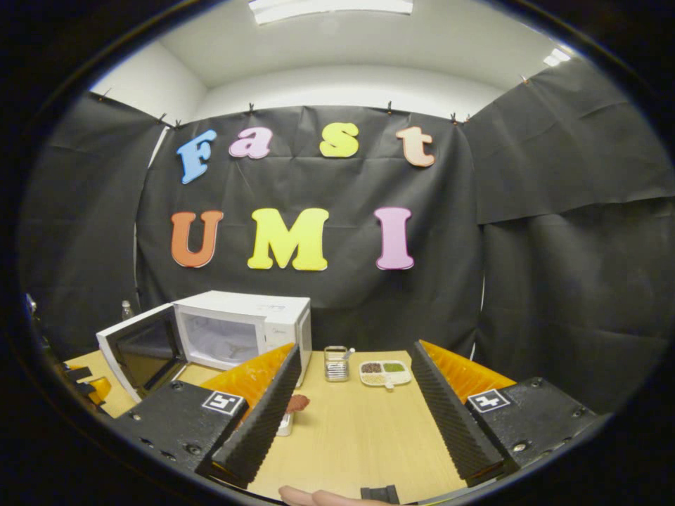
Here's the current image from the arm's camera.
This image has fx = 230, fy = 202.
Comparing the surface at column 353, row 385 and the surface at column 305, row 290, the smaller distance from the camera belongs to the surface at column 353, row 385.
Relative to the camera, the surface at column 283, row 133 sits at a depth of 100 centimeters.
The 3D distance between the surface at column 414, row 199 and the surface at column 283, row 133 comes to 76 centimeters.
The surface at column 361, row 359 is at a depth of 77 centimeters.
The real-world distance between the surface at column 353, row 385 and the surface at column 327, row 126 is approximately 128 centimeters.
The distance from the camera to the surface at column 327, row 126 is 100 centimeters.
